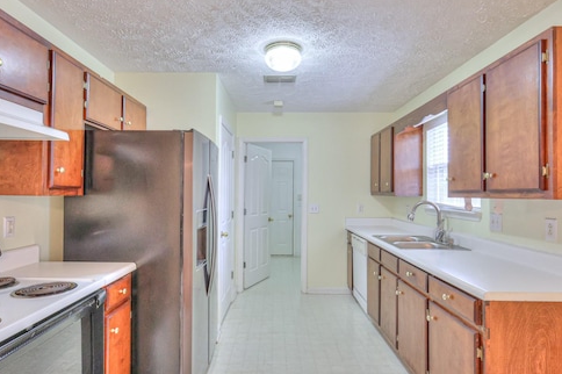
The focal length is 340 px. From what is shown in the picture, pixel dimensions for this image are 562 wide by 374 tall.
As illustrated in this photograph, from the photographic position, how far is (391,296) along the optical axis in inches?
106

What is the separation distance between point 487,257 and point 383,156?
5.82ft

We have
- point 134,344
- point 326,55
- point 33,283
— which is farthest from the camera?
point 326,55

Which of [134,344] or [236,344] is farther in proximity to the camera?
[236,344]

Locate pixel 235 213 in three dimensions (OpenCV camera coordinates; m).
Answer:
(-0.58, 0.33, 4.20)

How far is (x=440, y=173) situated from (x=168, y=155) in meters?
2.45

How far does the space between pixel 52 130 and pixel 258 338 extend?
2.31 m

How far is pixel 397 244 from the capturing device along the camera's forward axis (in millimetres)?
2917

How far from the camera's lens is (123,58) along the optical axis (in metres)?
2.61

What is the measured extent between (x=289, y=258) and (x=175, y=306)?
4.79m

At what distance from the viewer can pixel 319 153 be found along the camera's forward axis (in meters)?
4.40

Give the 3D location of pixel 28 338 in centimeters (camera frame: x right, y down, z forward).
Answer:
(-92, 55, 117)

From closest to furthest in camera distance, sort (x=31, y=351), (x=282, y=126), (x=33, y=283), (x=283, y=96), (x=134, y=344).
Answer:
(x=31, y=351) < (x=33, y=283) < (x=134, y=344) < (x=283, y=96) < (x=282, y=126)

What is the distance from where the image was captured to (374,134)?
14.1ft

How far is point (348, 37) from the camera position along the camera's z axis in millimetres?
2266

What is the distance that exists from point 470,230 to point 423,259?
0.73 m

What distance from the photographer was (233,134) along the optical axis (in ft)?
13.6

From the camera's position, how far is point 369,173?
4.39 metres

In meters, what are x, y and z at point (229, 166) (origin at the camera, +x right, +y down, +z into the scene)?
(-0.60, -0.23, 3.86)

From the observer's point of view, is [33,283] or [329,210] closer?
[33,283]

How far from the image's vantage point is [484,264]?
2.05m

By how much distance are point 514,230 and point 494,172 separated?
555 mm

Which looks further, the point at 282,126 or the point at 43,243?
the point at 282,126
